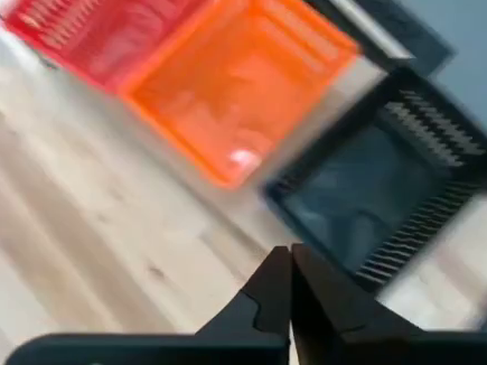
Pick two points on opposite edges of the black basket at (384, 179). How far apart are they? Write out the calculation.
Actual size ~ 14.5 cm
Edge pixels: (334, 125), (438, 232)
Size in the image = sqrt((438 - 334)**2 + (232 - 125)**2) = 149 px
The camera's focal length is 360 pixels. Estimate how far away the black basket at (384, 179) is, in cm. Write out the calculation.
Distance from the camera = focal length * actual size / size in the image = 360 * 14.5 / 149 = 35.0 cm
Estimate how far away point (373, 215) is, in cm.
35.2
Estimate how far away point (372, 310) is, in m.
0.067
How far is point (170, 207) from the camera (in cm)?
35.7
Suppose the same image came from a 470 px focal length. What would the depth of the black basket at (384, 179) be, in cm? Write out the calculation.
Distance from the camera = focal length * actual size / size in the image = 470 * 14.5 / 149 = 45.7 cm
